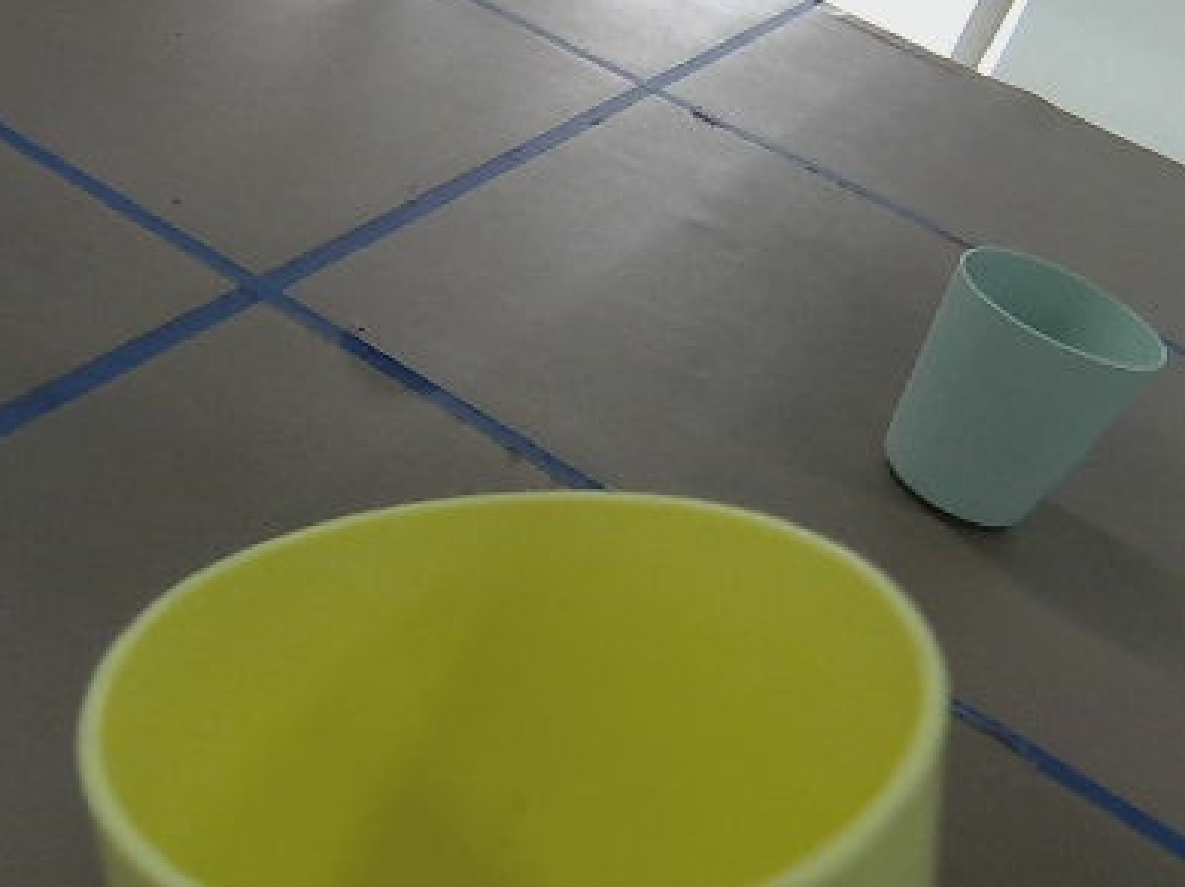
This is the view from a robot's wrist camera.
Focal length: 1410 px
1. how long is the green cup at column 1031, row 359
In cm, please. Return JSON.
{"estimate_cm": 10.1}
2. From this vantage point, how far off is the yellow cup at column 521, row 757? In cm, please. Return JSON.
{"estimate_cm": 15.6}
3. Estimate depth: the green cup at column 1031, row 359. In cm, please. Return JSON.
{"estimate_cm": 47.7}
